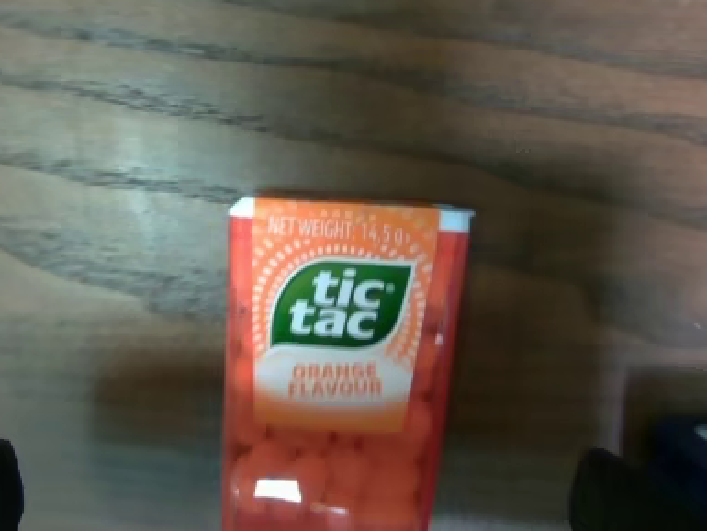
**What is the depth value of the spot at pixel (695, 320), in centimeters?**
11.9

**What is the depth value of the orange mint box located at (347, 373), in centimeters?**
10.2

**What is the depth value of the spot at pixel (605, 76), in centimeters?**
11.1

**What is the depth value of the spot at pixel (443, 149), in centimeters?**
11.1

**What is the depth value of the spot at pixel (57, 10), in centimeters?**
10.2

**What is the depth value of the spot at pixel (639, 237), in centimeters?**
11.6

